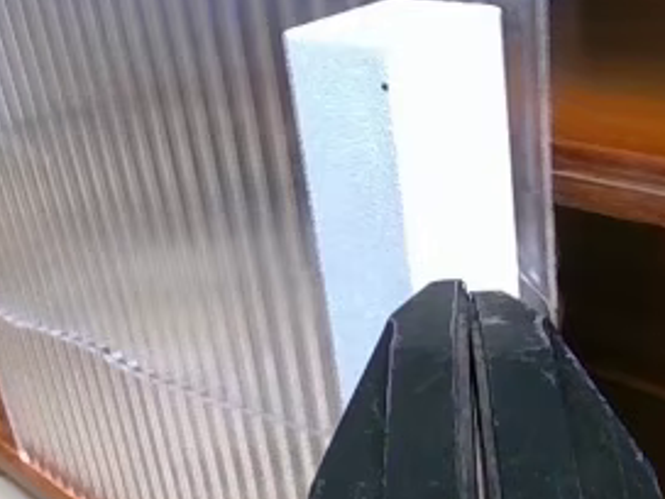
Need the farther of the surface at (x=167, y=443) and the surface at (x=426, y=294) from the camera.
the surface at (x=167, y=443)
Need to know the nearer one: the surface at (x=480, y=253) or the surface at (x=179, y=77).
the surface at (x=480, y=253)
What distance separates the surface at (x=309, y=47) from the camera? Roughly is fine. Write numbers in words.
five inches
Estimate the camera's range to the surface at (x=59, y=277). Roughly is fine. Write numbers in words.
ten inches
